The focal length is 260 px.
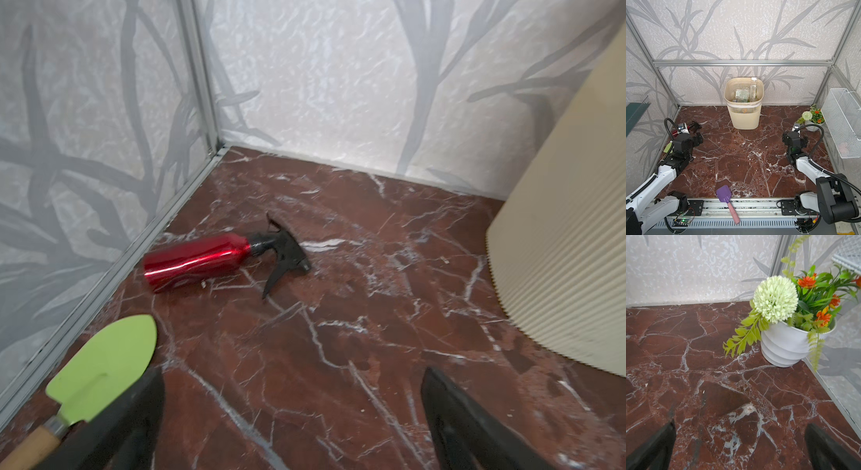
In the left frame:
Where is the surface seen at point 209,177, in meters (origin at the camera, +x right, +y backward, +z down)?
(-0.183, -0.450, -0.094)

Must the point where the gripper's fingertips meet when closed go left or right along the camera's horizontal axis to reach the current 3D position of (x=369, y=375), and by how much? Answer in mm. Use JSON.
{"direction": "right", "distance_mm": 65}

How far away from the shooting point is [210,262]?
30.1cm

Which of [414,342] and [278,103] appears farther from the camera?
[278,103]

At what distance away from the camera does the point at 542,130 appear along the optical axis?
434mm

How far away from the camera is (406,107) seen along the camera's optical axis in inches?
17.71

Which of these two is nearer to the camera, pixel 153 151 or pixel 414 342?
pixel 414 342

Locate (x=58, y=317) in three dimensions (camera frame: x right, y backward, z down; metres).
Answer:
(-0.325, -0.310, 0.098)

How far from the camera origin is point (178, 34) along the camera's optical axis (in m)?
0.41

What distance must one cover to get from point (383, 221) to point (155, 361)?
34.2 centimetres

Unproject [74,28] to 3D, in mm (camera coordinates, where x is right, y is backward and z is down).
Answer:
(-261, -267, -211)

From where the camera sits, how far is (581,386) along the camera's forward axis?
0.29 m

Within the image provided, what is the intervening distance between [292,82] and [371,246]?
0.30 metres

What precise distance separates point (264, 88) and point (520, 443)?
52.0 centimetres

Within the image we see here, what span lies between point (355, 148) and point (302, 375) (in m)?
0.39

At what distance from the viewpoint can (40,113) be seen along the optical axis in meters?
0.25

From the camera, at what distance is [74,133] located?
0.29 metres

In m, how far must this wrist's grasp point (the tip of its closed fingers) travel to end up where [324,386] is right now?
0.19

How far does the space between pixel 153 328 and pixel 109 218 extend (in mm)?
188

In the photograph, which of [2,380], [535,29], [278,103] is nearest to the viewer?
[2,380]

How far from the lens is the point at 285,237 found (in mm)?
339

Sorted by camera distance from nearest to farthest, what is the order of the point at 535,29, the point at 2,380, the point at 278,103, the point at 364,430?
the point at 364,430 < the point at 2,380 < the point at 535,29 < the point at 278,103

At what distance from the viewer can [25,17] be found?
0.23 m

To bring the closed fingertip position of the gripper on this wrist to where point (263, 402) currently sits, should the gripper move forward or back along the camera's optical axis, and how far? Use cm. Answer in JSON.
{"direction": "forward", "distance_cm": 15.3}

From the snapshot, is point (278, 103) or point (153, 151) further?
point (278, 103)

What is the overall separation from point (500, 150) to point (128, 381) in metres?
0.60

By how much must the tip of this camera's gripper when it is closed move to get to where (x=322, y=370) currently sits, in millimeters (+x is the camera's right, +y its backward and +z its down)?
(17, -177, 79)
